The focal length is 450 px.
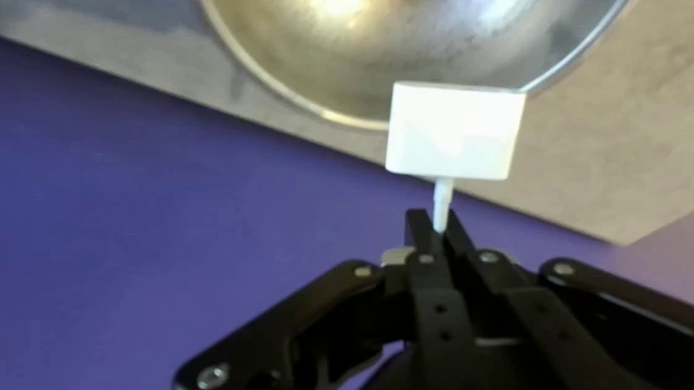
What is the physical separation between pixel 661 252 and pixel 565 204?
153mm

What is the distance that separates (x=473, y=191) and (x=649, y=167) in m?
0.15

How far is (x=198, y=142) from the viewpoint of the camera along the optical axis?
1.109ft

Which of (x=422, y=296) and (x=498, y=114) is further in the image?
(x=498, y=114)

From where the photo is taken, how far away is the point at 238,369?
0.09m

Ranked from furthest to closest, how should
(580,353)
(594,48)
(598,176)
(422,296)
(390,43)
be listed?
(598,176) → (390,43) → (594,48) → (422,296) → (580,353)

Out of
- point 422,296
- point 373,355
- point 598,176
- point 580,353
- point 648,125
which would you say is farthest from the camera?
point 598,176

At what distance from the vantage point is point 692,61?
309 mm

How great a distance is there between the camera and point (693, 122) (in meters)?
0.35

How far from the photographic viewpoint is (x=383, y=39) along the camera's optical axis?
27.1cm

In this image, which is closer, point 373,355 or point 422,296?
point 422,296

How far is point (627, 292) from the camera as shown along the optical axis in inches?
4.28

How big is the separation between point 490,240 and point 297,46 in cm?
28.7

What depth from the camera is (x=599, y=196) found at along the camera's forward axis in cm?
42.5

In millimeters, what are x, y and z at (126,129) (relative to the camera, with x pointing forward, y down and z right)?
(318, -46, -155)

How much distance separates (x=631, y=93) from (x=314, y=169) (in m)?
0.24

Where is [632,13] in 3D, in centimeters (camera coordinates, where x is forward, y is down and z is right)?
(28.0, -11.3, 17.7)

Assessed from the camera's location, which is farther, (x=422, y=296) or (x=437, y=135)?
(x=437, y=135)

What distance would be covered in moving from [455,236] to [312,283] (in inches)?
2.05

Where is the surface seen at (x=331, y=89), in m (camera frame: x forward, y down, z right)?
(0.261, -0.061, -0.009)

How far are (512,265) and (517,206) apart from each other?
33.3 centimetres

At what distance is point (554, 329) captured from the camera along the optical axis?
91mm

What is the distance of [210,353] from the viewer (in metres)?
0.09
